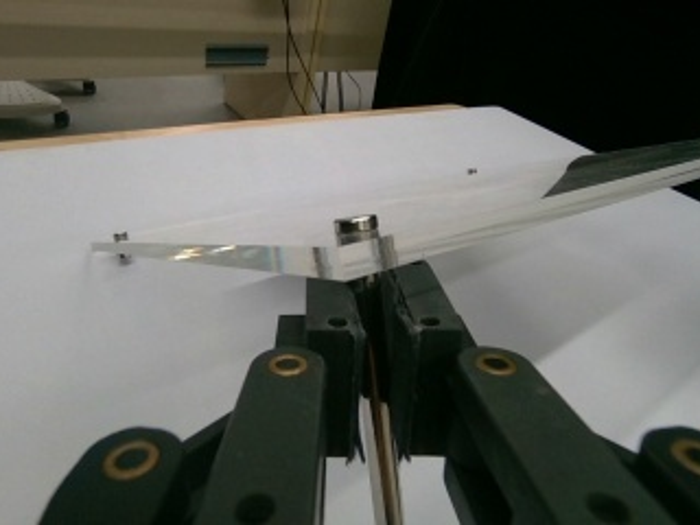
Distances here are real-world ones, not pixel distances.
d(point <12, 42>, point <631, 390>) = 135.3 centimetres
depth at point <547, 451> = 5.6 centimetres
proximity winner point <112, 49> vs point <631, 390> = point <631, 390>
